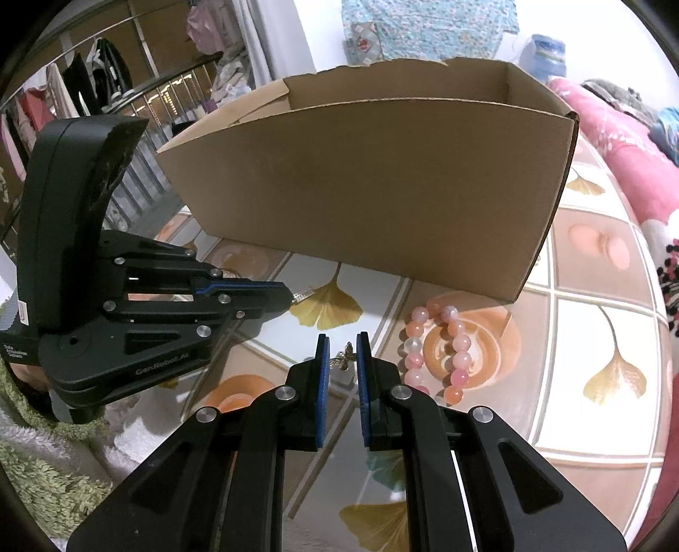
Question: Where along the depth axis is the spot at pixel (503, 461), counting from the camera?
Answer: 4.3 cm

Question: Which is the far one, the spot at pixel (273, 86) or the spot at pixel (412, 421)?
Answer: the spot at pixel (273, 86)

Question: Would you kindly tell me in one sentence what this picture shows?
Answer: The picture shows two black grippers working over a patterned tabletop with a cardboard box and a beaded bracelet on it.

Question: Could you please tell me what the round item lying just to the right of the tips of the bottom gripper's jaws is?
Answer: It is a bracelet made of pink, orange and pale beads.

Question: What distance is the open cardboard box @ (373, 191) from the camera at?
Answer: 11.7 cm

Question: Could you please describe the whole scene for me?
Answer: Black grippers reach over a surface covered with a tile-patterned cloth decorated with leaf shapes, where a brown cardboard box and a beaded bracelet sit. One gripper enters from the left, and the jaws of another are at the bottom, with a small shiny metallic item visible between their tips. In the background there are hanging clothes, a railing and pink bedding.

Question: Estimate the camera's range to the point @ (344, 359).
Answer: 13.7 cm

